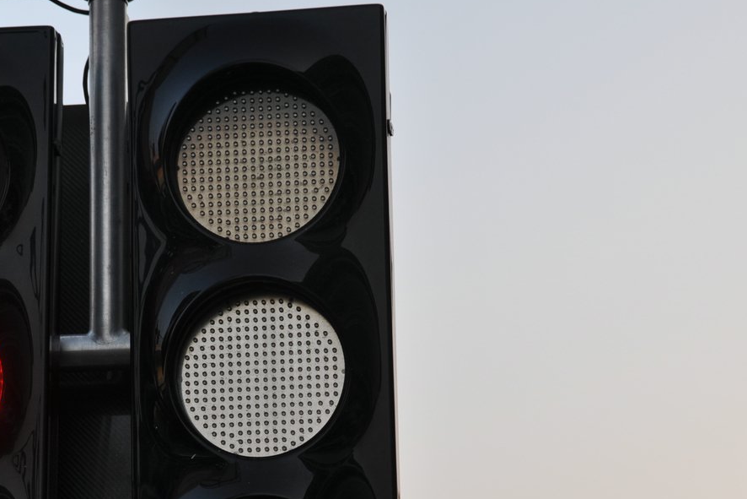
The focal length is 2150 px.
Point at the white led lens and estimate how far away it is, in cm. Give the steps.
Location: (262, 375)
Endpoints: (189, 419), (334, 331)
Apparent span = sqrt((334 - 189)^2 + (419 - 331)^2) = 170 px
Physical span: about 20.1 cm
Distance from the camera = focal length * physical span / apparent span = 2150 * 20.1 / 170 = 254.2 cm
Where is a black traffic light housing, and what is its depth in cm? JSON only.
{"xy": [263, 391], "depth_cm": 254.7}
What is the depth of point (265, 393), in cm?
254.4
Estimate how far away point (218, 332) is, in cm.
259.1
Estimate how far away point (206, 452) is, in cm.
252.7
